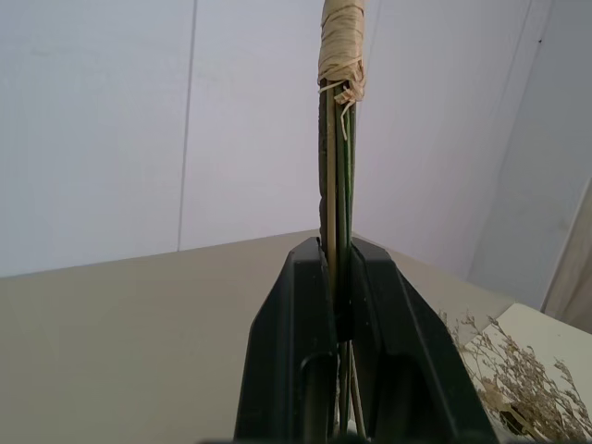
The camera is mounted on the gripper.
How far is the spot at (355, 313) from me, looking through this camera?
It's 76 millimetres away.
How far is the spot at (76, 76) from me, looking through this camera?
It's 400 millimetres away.
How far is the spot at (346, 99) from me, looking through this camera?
It's 88 millimetres away.
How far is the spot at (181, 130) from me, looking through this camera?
It's 507 millimetres away.
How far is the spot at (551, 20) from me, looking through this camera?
It's 1097 millimetres away.
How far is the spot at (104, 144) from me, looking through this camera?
It's 441 millimetres away.
